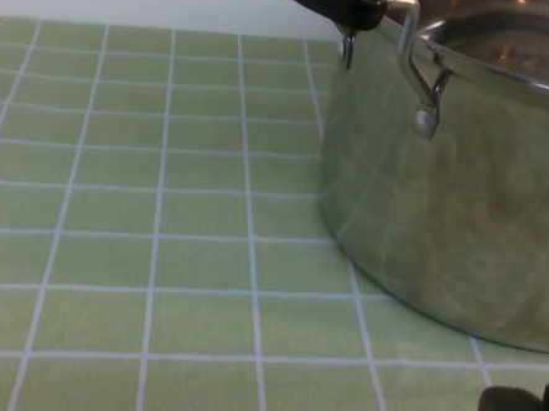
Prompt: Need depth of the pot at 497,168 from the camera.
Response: About 28.9 cm.

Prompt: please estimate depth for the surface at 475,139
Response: About 28.7 cm.

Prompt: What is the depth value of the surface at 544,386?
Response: About 33.2 cm.

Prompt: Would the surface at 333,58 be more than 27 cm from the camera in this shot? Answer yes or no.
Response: Yes.

